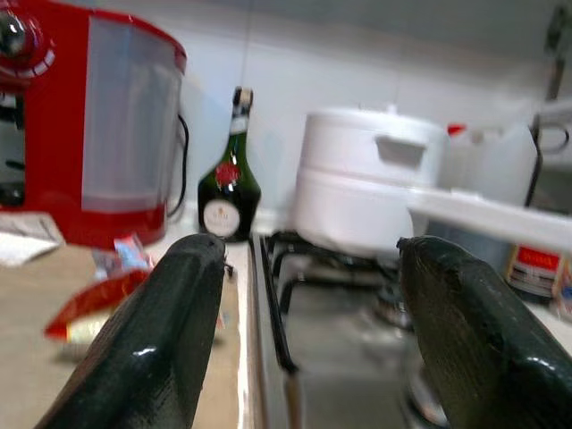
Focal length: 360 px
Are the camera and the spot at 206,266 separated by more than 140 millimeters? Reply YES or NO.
NO
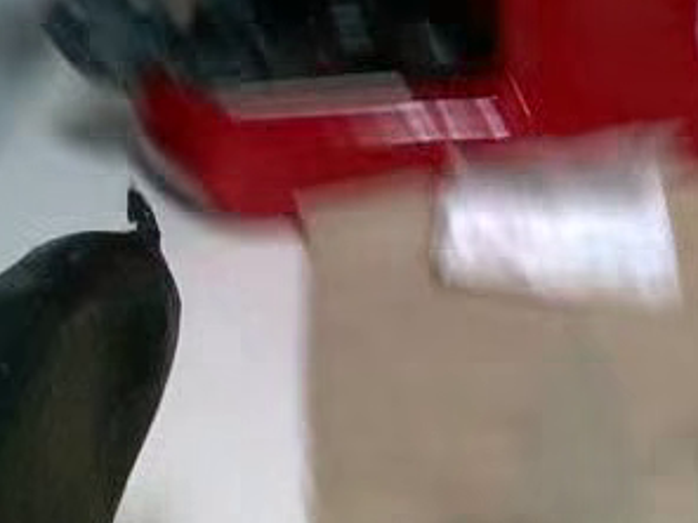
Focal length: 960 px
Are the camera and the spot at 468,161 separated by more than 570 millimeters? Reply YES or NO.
NO
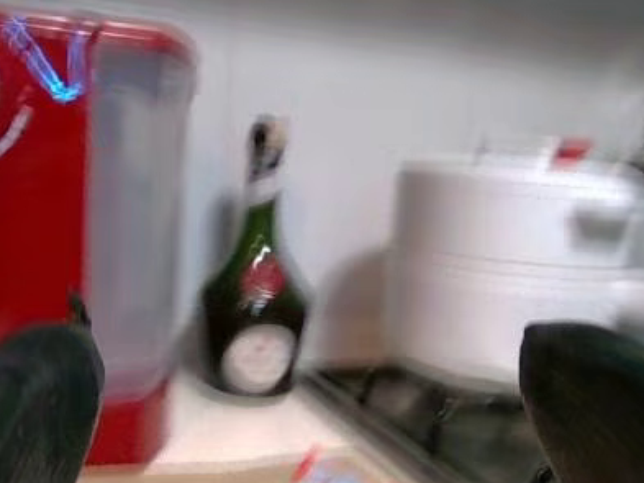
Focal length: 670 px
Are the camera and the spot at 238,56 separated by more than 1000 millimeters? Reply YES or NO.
NO
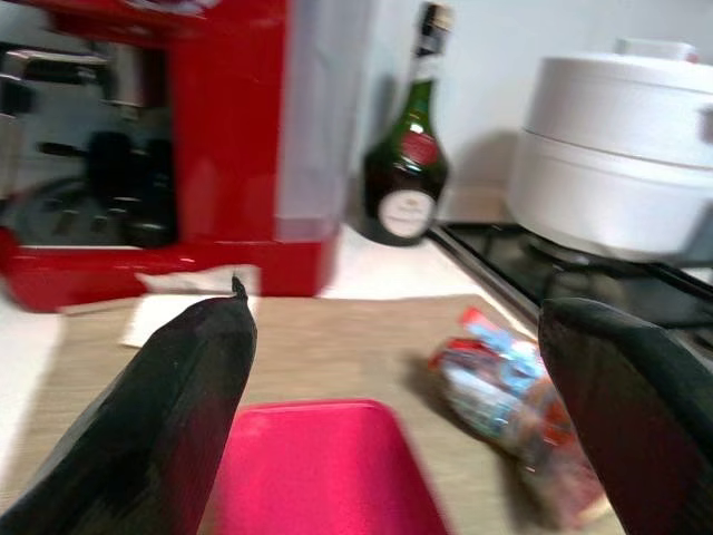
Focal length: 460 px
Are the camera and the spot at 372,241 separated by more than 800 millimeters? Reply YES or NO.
NO
